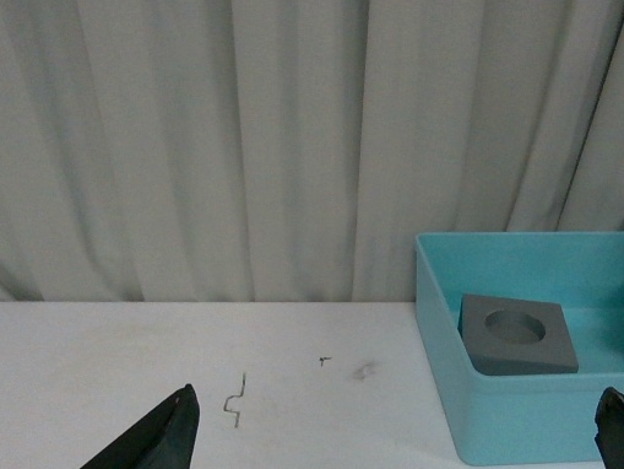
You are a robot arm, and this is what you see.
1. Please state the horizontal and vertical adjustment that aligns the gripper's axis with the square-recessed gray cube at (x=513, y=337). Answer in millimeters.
Right by 139 mm; down by 179 mm
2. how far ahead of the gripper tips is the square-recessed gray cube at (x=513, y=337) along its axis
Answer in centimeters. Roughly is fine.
About 27 cm
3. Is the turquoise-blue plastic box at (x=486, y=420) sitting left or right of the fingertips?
Right
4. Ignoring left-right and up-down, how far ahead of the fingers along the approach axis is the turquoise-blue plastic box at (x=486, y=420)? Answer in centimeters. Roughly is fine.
About 19 cm
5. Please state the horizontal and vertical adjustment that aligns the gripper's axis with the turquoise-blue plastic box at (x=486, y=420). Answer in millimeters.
Right by 97 mm; down by 195 mm
